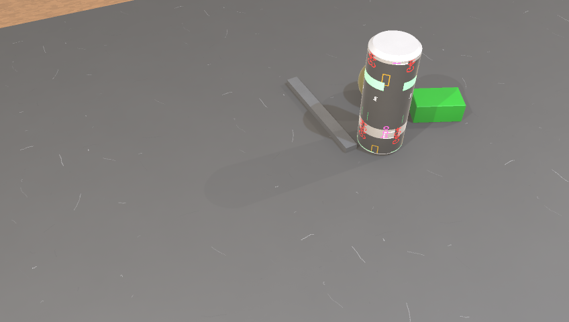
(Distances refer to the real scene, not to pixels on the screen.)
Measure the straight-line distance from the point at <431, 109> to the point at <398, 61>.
5.5 inches
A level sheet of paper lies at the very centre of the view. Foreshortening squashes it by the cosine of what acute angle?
44°
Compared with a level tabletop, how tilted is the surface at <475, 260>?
0°
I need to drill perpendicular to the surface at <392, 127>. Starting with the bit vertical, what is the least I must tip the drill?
90°
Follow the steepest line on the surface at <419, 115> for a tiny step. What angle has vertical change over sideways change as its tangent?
90°
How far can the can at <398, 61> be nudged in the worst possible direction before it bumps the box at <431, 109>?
1.1 inches
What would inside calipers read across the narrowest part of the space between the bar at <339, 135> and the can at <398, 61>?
0.2 inches
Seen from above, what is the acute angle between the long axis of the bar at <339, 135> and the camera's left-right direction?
63°
